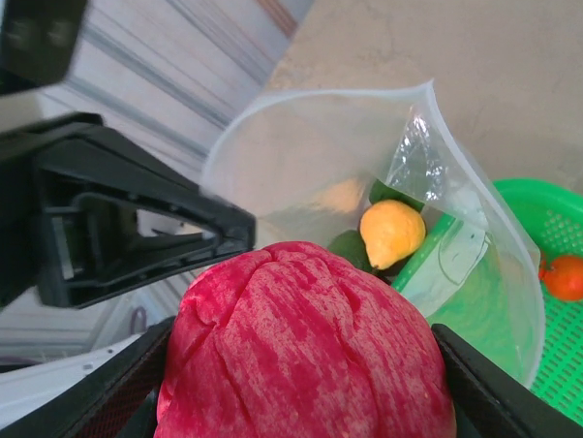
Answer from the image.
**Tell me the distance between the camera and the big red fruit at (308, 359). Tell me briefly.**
Approximately 7.7 cm.

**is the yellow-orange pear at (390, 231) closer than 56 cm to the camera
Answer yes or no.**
yes

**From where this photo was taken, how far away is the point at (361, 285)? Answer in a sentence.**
Its depth is about 9.3 cm.

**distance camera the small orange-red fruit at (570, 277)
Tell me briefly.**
Around 33.1 cm.

